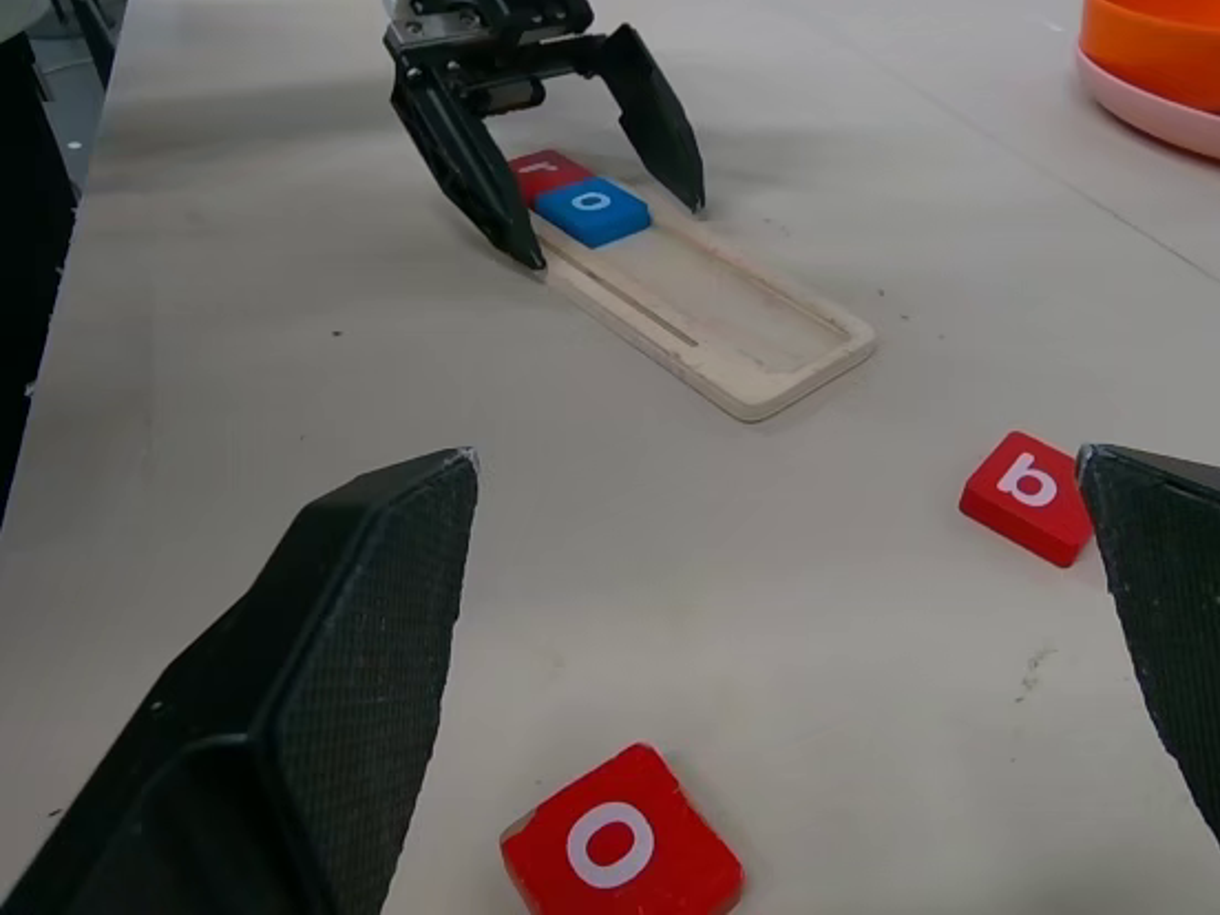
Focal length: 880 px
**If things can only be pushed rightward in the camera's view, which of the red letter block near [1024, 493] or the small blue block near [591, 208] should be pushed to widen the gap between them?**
the red letter block

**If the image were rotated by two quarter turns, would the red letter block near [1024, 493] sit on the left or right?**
left

